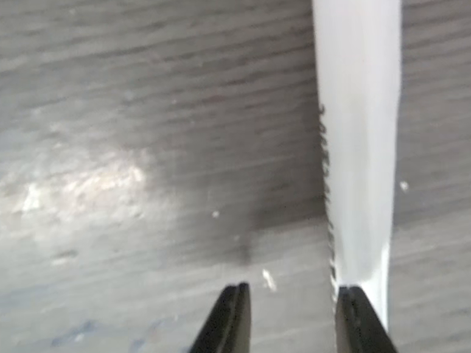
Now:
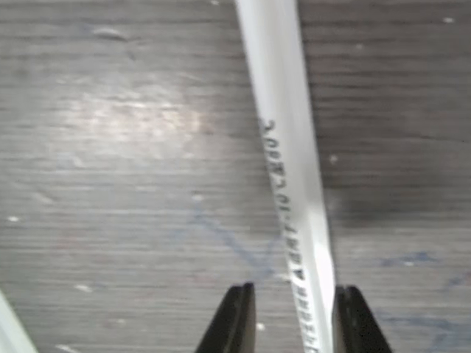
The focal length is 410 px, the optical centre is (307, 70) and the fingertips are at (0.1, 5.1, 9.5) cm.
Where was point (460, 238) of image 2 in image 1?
[118, 300]
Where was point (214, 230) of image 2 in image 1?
out of view
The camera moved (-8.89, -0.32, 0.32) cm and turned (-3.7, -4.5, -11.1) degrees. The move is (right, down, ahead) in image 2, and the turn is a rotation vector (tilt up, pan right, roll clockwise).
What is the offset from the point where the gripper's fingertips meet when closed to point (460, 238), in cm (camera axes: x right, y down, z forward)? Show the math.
Match in image 1: (118, 300)
Lens distortion: small
Without the rotation = (118, 300) rotated by (3.7, 4.5, 11.1) degrees = (125, 225)
Disparity in x = 125 - 460 = -335 px
Pixels from centre = 125 - 307 = -182 px
Depth = (focal length * move right - pixels from centre * move ahead) / disparity = (410 * (-8.89) - (-182) * 0.32) / (-335) = (-3644.9 - (-58.24)) / (-335) = -3586.66 / (-335) = 10.7 cm
Right of the camera ~ 4.0 cm
Down from the camera ~ 4.1 cm
From the fingertips = (right, down, depth) - fingertips = (4.0, 4.1, 10.7) - (0.1, 5.1, 9.5) = (3.9, -1.0, 1.2) cm
Between the fingers? no
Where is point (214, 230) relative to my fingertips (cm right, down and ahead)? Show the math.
Match in image 1: out of view, so can't triangulate
Depth ~ 10.8 cm
Right of the camera ~ -2.5 cm
Down from the camera ~ 3.9 cm
From the fingertips = (right, down, depth) - fingertips = (-2.5, 3.9, 10.8) - (0.1, 5.1, 9.5) = (-2.6, -1.2, 1.3) cm
Between the fingers? no
